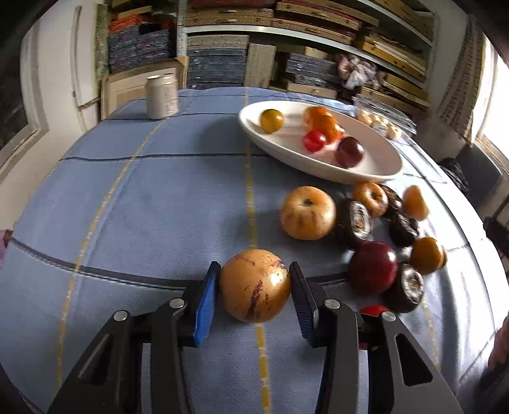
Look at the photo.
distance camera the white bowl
250 millimeters
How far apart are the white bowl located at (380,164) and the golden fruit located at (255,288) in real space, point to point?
274 millimeters
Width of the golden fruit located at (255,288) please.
39 millimeters
